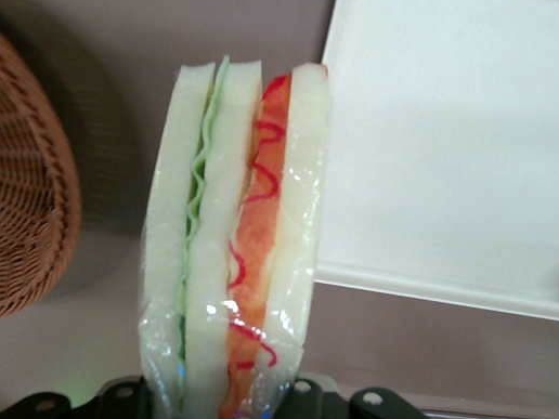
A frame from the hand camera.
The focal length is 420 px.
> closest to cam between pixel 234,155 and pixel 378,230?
pixel 234,155
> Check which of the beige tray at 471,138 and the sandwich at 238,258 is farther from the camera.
beige tray
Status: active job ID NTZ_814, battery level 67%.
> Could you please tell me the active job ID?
The active job ID is NTZ_814.
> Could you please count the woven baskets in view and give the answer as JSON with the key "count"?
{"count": 1}
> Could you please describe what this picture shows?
A wrapped sandwich with green and orange-red fillings is held in a black gripper above a grey surface, with a woven brown basket on the left and a white tray on the right.
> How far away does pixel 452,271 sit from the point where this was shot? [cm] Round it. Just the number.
39
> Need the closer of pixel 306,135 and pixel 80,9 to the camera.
pixel 306,135
